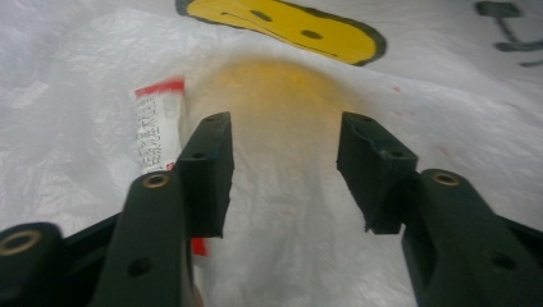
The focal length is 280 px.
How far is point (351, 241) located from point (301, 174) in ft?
0.132

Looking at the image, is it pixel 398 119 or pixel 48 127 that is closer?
pixel 48 127

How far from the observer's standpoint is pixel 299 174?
0.475 feet

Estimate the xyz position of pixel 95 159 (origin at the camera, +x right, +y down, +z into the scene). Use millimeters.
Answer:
(-86, 3, 134)

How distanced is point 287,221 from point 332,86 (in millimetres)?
106

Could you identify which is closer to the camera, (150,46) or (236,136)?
(236,136)

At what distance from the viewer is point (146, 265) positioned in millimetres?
51

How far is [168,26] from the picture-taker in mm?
208

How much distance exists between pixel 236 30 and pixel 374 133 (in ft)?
0.545

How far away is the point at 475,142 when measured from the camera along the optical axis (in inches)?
6.97

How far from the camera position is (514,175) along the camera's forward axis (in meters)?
0.164

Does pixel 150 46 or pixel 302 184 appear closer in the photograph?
pixel 302 184

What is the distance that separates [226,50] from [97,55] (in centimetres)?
8.3

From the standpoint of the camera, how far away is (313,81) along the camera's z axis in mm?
192

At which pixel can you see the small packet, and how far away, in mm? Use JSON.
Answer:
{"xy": [158, 131], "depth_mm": 147}

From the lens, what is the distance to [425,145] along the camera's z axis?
0.558 feet

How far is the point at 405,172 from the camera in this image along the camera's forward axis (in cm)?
7.7

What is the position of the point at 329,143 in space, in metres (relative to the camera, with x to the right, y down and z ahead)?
(0.033, -0.006, 0.160)
